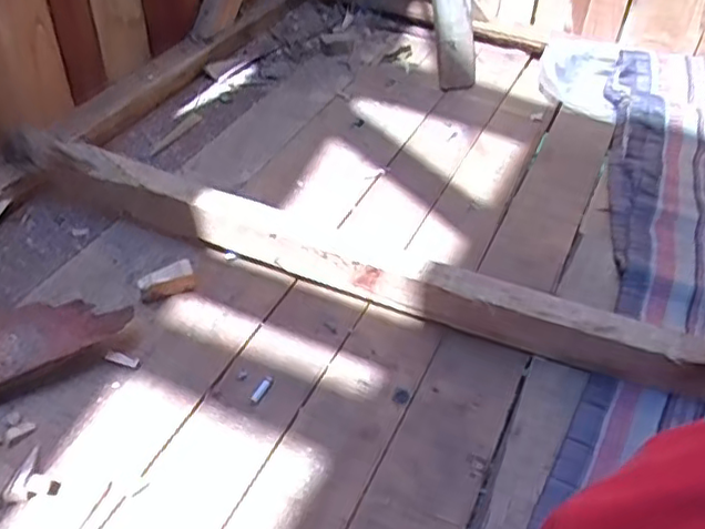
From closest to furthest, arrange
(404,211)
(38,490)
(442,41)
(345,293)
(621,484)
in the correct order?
(621,484)
(38,490)
(345,293)
(404,211)
(442,41)

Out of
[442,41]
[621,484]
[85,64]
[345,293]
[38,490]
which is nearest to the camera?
[621,484]

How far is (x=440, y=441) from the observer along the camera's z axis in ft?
1.983

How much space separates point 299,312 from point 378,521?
24.2 centimetres

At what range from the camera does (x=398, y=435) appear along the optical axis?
0.610 meters

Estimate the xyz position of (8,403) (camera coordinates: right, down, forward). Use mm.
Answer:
(-307, 124, 620)

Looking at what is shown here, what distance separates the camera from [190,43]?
42.26 inches

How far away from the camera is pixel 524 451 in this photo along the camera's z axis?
1.977 ft

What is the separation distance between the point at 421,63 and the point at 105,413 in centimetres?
76.2

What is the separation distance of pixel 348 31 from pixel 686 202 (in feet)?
2.125

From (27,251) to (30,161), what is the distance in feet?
0.372

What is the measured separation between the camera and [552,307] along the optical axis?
644mm

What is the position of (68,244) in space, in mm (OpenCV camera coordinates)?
(-325, -23, 793)

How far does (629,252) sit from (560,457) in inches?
10.78

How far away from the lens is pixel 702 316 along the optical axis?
2.309 feet

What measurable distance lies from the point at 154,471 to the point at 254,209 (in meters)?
0.283

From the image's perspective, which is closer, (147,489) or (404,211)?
(147,489)

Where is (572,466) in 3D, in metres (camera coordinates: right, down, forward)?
(0.186, 0.171, 0.582)

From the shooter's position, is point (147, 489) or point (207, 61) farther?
point (207, 61)

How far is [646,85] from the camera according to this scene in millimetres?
1056

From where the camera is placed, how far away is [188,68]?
3.454ft

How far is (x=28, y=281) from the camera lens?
74.0 centimetres

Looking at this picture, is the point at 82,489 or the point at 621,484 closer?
the point at 621,484
